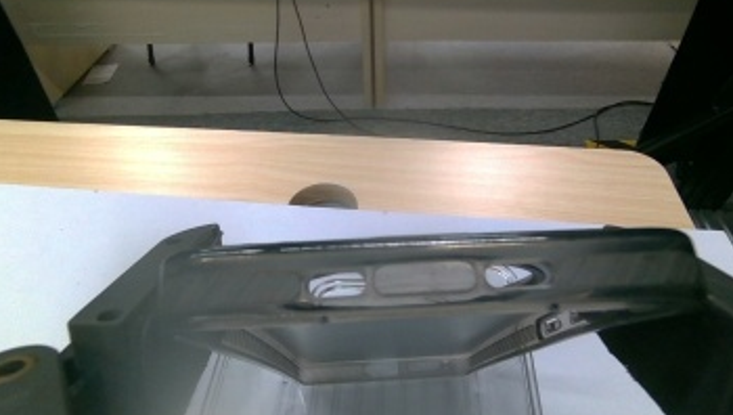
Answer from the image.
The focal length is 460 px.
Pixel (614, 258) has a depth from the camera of 0.07 m.
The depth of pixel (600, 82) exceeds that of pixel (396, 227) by 1.34 m.
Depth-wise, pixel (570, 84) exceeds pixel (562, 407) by 1.41 m.
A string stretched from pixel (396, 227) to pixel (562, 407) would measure 0.13 m.
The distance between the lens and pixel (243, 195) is 0.33 m.
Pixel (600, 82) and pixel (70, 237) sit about 1.73 m from each other.
